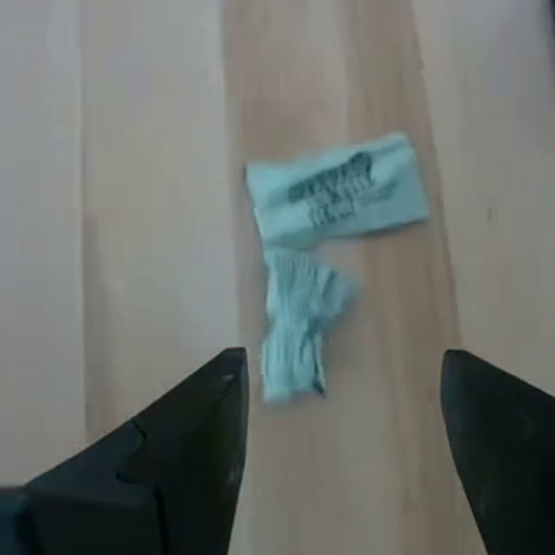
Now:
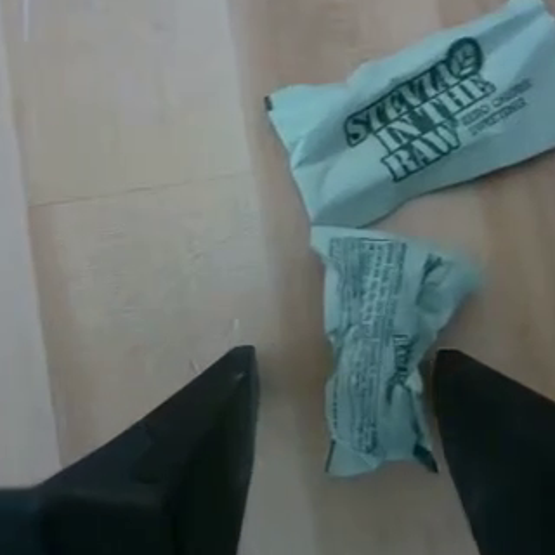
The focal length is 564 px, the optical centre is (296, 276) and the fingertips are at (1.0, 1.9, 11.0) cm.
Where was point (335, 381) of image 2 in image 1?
[270, 340]
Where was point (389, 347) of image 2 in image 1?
[305, 321]
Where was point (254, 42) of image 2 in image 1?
[239, 131]
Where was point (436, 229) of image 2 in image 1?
[336, 258]
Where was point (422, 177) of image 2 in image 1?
[331, 228]
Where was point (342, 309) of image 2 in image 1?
[278, 297]
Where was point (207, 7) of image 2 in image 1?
[212, 106]
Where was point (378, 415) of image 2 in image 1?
[294, 360]
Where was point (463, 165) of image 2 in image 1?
[355, 224]
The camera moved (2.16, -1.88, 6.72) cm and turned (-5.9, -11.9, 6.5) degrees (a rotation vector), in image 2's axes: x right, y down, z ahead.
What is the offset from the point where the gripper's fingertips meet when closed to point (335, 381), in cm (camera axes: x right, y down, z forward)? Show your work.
Same point in image 1: (270, 340)
Lens distortion: small
Without the rotation = (270, 340) rotated by (5.9, 11.9, -6.5) degrees = (392, 278)
Shift in y = 278 - 381 = -103 px
Pixels from centre = 278 - 276 = 2 px
Depth = (focal length * move down - pixels from centre * move ahead) / shift = (564 * (-1.88) - 2 * 6.72) / (-103) = (-1060.32 - 13.44) / (-103) = -1073.76 / (-103) = 10.4 cm
Right of the camera = (x - centre x) * depth / focal length = (335 - 296) * 10.4 / 564 = 0.7 cm
Down from the camera = (y - centre y) * depth / focal length = (381 - 276) * 10.4 / 564 = 1.9 cm
From the fingertips = (right, down, depth) - fingertips = (0.7, 1.9, 10.4) - (1.0, 1.9, 11.0) = (-0.3, 0.0, -0.6) cm
Would the fingertips close on that exact spot? yes
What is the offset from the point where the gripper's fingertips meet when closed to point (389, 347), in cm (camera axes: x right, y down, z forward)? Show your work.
Same point in image 1: (305, 321)
Lens distortion: small
Without the rotation = (305, 321) rotated by (5.9, 11.9, -6.5) degrees = (426, 255)
Shift in y = 255 - 347 = -92 px
Pixels from centre = 255 - 276 = -21 px
Depth = (focal length * move down - pixels from centre * move ahead) / shift = (564 * (-1.88) - (-21) * 6.72) / (-92) = (-1060.32 - (-141.12)) / (-92) = -919.2 / (-92) = 10.0 cm
Right of the camera = (x - centre x) * depth / focal length = (389 - 296) * 10.0 / 564 = 1.6 cm
Down from the camera = (y - centre y) * depth / focal length = (347 - 276) * 10.0 / 564 = 1.3 cm
From the fingertips = (right, down, depth) - fingertips = (1.6, 1.3, 10.0) - (1.0, 1.9, 11.0) = (0.6, -0.6, -1.0) cm
Would the fingertips close on that exact spot? yes
